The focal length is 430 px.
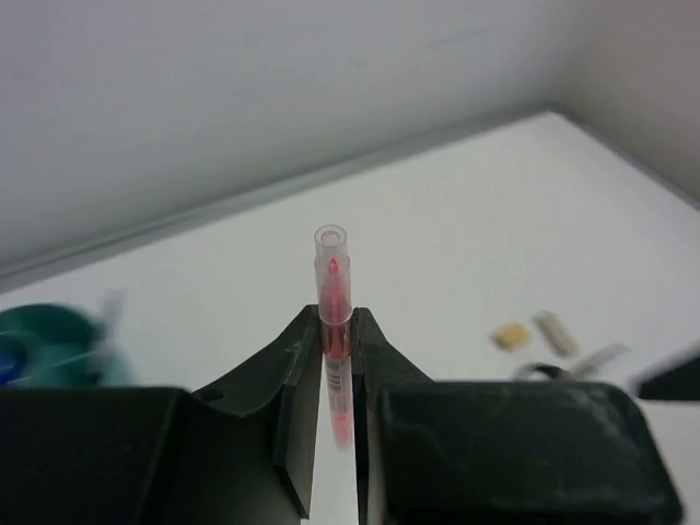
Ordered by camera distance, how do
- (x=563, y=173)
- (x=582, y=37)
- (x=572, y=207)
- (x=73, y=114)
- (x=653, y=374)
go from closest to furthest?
(x=653, y=374) < (x=73, y=114) < (x=572, y=207) < (x=563, y=173) < (x=582, y=37)

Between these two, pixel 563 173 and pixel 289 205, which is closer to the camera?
pixel 289 205

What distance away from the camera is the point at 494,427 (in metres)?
0.033

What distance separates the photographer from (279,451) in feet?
0.224

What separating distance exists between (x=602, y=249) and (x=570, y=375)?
0.222 metres

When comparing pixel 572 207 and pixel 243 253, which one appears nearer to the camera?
pixel 243 253

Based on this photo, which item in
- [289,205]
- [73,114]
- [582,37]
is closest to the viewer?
[73,114]

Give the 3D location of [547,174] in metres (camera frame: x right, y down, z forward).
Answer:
(0.316, -0.152, 0.691)

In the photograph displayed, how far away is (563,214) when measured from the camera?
0.633 m

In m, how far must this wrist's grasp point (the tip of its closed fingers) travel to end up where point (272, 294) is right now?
0.370

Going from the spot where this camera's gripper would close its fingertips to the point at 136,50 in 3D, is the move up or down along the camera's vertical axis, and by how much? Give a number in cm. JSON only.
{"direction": "up", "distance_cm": 24.9}

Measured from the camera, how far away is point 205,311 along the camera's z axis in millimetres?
487

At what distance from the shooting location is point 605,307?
531mm

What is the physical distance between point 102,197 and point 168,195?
0.271 ft

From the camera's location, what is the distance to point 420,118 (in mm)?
740

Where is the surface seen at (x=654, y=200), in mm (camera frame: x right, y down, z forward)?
(479, -107, 671)

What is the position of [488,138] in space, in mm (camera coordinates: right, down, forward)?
(236, -226, 744)

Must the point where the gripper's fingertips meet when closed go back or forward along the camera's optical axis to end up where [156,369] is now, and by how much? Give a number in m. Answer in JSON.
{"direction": "forward", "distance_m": 0.291}

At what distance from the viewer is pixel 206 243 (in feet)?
1.804

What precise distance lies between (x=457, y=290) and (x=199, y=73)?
0.406m

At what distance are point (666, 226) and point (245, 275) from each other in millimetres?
616

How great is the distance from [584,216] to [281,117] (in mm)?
469

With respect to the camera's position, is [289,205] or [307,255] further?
[289,205]

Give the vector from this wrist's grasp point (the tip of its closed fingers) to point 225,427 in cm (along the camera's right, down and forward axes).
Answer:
(-0.8, 0.1, -10.4)

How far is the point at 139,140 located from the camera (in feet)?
1.714

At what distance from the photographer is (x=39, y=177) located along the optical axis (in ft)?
1.620

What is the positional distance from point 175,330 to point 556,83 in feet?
2.782
